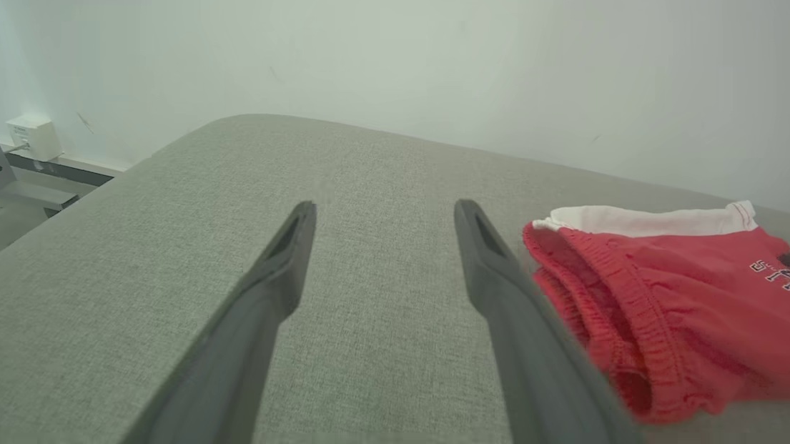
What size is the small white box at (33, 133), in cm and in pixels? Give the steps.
Physical size ≈ 11.3 cm
Edge pixels: (26, 114), (43, 161)
Size in the image = √((43 - 26)² + (161 - 114)²) = 50 px
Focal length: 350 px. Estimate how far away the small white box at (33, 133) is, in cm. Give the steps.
Distance = focal length × physical size / size in the image = 350 × 11.3 / 50 = 79.1 cm
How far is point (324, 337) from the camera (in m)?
0.21
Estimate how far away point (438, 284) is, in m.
0.24
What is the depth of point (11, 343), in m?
0.19
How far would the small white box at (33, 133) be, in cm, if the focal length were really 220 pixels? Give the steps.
Distance = focal length × physical size / size in the image = 220 × 11.3 / 50 = 49.7 cm
